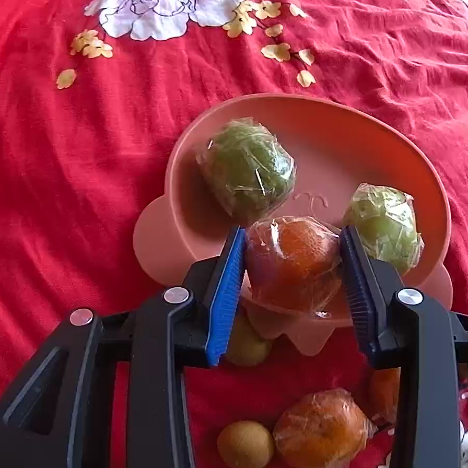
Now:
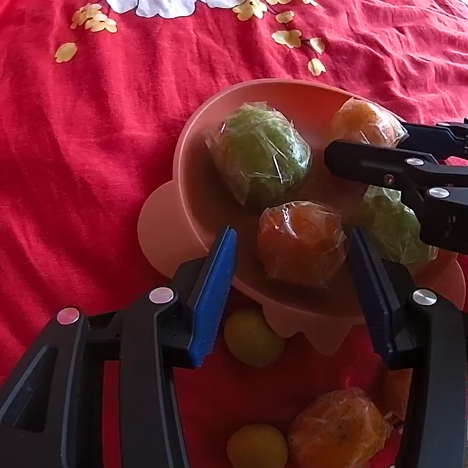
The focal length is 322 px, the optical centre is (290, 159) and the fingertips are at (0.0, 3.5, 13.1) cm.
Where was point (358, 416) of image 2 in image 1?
[339, 415]
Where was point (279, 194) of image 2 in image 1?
[263, 205]
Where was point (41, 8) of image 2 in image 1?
[42, 35]
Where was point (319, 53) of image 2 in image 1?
[308, 64]
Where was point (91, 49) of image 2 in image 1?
[89, 75]
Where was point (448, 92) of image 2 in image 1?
[442, 94]
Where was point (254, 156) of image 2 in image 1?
[238, 171]
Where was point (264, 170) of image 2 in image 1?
[247, 183]
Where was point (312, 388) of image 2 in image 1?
[300, 388]
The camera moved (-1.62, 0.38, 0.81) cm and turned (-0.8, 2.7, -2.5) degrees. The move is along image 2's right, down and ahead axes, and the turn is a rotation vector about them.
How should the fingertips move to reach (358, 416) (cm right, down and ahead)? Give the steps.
Same point in image 1: (339, 415)
Lens distortion: too large to triangulate
Depth ≈ 9.8 cm
Right of the camera ≈ 2.8 cm
Down from the camera ≈ 10.5 cm
From the fingertips = (right, down, depth) − fingertips = (2.8, 10.5, 9.8) − (0.0, 3.5, 13.1) = (2.8, 7.0, -3.3) cm
Is that point where the fingertips would close? no
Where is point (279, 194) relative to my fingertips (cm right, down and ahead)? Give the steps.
Same point in image 1: (263, 205)
Lens distortion: small
Corrected for the turn = (263, 205) rotated by (0.8, -2.7, 2.5) degrees = (246, 199)
Shift in x = 246 − 279 = -33 px
Pixels from centre = 246 − 290 = -44 px
Depth = (focal length × move right − pixels from centre × move ahead) ÷ shift = (322 × (-1.62) − (-44) × 0.81) ÷ (-33) = (-521.64 − (-35.64)) ÷ (-33) = -486 ÷ (-33) = 14.7 cm
Right of the camera = (x − centre x) × depth ÷ focal length = (279 − 290) × 14.7 ÷ 322 = -0.5 cm
Down from the camera = (y − centre y) × depth ÷ focal length = (194 − 159) × 14.7 ÷ 322 = 1.6 cm
From the fingertips = (right, down, depth) − fingertips = (-0.5, 1.6, 14.7) − (0.0, 3.5, 13.1) = (-0.5, -1.9, 1.6) cm
Is that point where the fingertips would close? no
